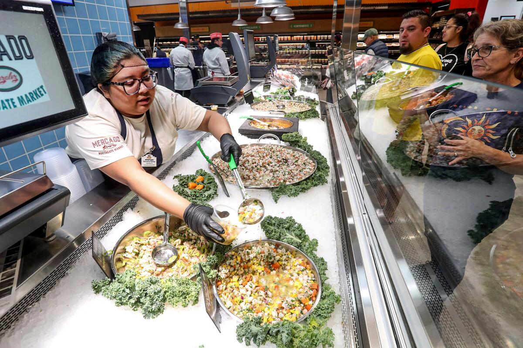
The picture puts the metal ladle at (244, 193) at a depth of one thousand three hundred twenty millimetres.
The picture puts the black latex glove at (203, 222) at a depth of one thousand two millimetres.
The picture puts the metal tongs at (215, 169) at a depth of one thousand four hundred sixty-four millimetres.
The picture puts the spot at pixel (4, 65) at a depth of six hundred four millimetres.
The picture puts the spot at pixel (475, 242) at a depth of eight hundred seventy-six millimetres.
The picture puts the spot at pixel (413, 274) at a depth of eight hundred seventeen millimetres.
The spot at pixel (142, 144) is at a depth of one thousand four hundred fifty-three millimetres.
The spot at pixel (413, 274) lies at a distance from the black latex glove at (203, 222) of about six hundred twenty-two millimetres.
